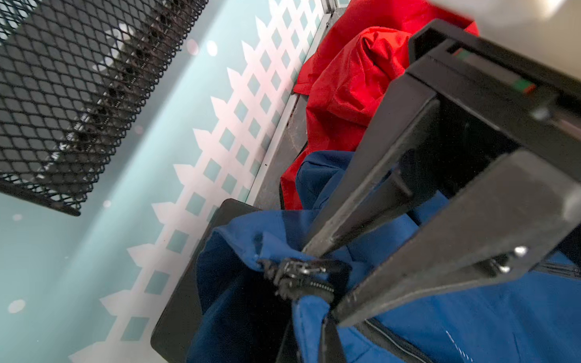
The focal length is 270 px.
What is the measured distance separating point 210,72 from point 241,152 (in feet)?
0.480

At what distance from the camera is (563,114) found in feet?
0.234

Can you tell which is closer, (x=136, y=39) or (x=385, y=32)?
(x=136, y=39)

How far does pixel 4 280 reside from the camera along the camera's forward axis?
27.0 centimetres

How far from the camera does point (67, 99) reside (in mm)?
142

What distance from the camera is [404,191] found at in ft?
0.426

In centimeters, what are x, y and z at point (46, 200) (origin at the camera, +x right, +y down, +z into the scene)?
(-11.9, 0.9, 13.9)

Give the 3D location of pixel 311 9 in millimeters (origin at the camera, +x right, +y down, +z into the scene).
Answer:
(56, -402, 662)

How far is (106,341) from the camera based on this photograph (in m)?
0.356

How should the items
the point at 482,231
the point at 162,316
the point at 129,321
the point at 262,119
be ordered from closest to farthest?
the point at 482,231, the point at 129,321, the point at 162,316, the point at 262,119

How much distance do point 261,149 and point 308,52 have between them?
286 mm

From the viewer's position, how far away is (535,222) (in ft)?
0.209

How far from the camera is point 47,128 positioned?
13.6cm

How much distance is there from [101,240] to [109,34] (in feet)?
0.861

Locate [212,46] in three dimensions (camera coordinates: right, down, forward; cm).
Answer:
(-12.1, -20.0, 43.2)

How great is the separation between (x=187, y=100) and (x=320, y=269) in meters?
0.381

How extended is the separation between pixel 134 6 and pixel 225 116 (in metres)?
0.314

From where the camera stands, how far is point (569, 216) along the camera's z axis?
0.198ft

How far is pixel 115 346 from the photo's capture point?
1.204 feet

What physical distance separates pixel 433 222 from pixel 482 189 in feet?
0.054

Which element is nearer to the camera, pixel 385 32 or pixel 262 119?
pixel 385 32

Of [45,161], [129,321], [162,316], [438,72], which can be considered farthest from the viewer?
[162,316]
